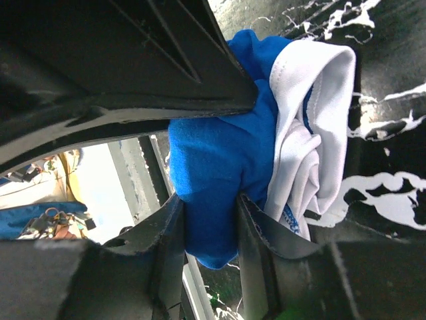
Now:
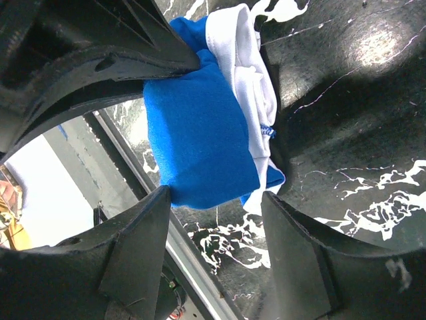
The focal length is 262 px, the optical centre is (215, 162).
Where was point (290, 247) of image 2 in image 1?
on the gripper
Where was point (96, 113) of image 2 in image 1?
[151, 139]
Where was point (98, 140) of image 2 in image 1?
[146, 166]
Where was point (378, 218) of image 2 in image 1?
out of view
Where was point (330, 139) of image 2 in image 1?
out of view
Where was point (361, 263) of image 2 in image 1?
on the gripper
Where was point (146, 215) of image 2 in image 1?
on the gripper
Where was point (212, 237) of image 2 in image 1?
[227, 313]
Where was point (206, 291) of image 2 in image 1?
out of view
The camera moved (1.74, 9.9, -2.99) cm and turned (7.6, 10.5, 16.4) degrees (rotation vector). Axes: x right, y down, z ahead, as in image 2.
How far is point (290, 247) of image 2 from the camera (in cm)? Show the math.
In image 1: it moves with the camera, so can't triangulate
Depth by eye ≈ 8.9 cm
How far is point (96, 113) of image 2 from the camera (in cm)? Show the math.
In image 1: (151, 139)
Lens distortion: small
Without the rotation = (151, 139) rotated by (-7.6, -10.5, -16.4) degrees = (98, 201)
Shift in y = 201 − 113 = 88 px
Pixels from centre = 201 − 162 = 39 px
Depth = (focal length × move down − pixels from centre × move ahead) ÷ shift = (262 × 9.9 − 39 × (-2.99)) ÷ 88 = (2593.8 − (-116.61)) ÷ 88 = 2710.41 ÷ 88 = 30.8 cm
